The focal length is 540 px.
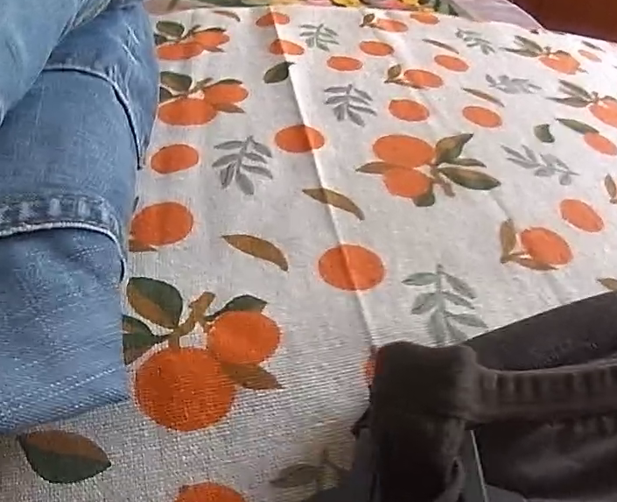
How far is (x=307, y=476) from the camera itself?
0.119 metres

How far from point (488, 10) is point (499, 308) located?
1.253 metres

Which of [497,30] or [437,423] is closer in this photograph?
[437,423]

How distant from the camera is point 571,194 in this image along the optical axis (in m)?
0.216

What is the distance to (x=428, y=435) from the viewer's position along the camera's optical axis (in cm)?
9.4

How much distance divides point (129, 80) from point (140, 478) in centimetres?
13.4

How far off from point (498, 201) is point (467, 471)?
0.134 metres

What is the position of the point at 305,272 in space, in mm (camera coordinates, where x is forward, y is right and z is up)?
(166, -1, -7)

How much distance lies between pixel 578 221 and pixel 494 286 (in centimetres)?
6.3

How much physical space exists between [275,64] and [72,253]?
7.10 inches

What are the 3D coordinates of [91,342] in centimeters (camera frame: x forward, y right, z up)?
(10.6, -4.6, -1.7)

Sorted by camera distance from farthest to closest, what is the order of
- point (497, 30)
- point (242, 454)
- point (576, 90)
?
point (497, 30) → point (576, 90) → point (242, 454)

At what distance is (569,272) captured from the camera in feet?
0.587

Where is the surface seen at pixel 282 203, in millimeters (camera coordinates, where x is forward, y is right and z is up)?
(188, -9, 16)

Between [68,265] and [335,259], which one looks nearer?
[68,265]

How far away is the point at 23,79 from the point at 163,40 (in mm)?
169

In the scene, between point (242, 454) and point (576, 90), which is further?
point (576, 90)

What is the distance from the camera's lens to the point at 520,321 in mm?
153

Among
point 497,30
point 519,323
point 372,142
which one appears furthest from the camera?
point 497,30

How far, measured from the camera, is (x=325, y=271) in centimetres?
16.7

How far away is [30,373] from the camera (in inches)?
3.68

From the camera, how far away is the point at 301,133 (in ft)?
0.724

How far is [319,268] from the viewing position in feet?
0.551
